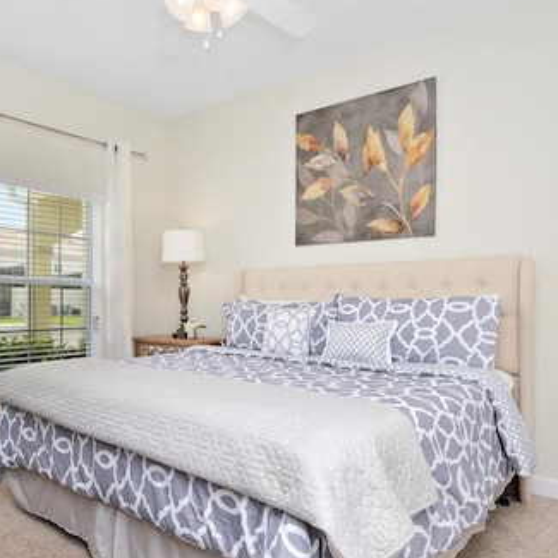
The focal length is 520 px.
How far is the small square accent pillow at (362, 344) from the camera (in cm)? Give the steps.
Endpoints: (321, 352), (391, 352)
Actual size ≈ 36.3 cm
Size in pixels = 391 - 321 = 70 px
Depth = focal length * actual size / size in pixels = 520 * 36.3 / 70 = 269.7 cm
